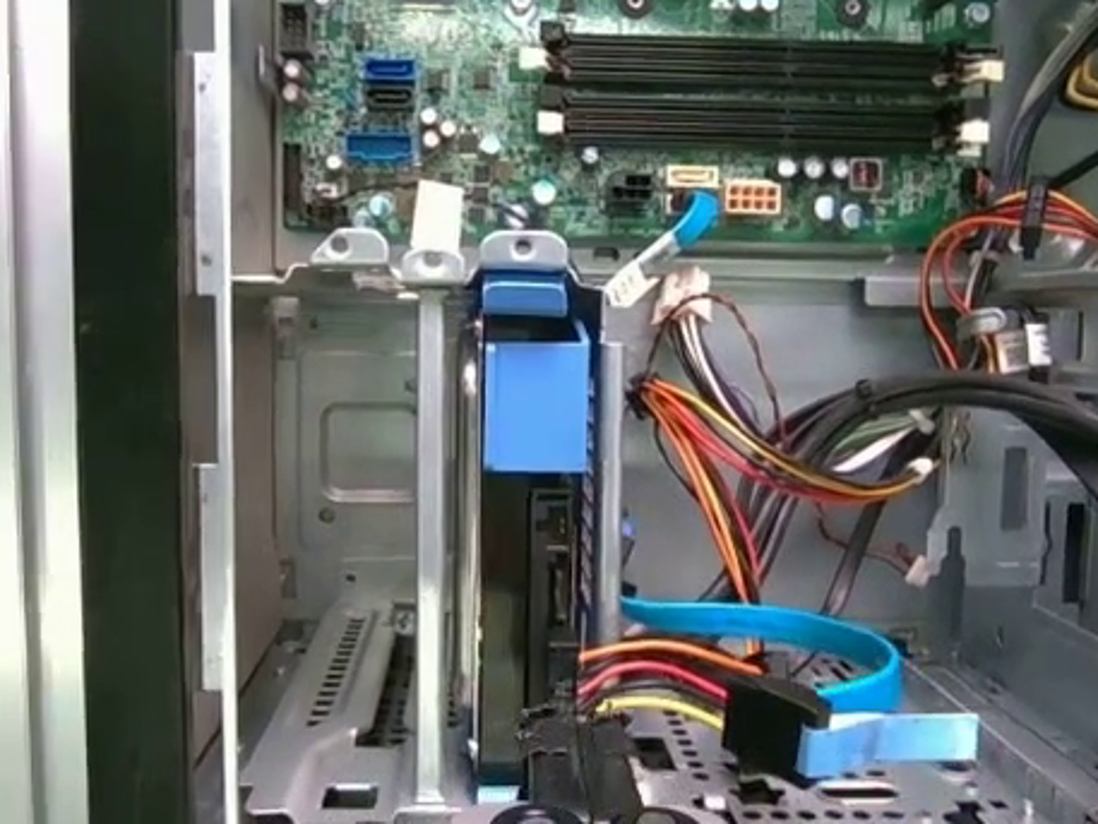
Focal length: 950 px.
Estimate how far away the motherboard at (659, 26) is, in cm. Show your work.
Physical size: about 24.5 cm
Edge pixels: (277, 26), (991, 26)
Apparent size = 991 - 277 = 714 px
Depth = focal length * physical size / apparent size = 950 * 24.5 / 714 = 32.6 cm
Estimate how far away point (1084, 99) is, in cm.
29.9
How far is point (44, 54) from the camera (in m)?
0.336
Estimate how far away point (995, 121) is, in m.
0.338
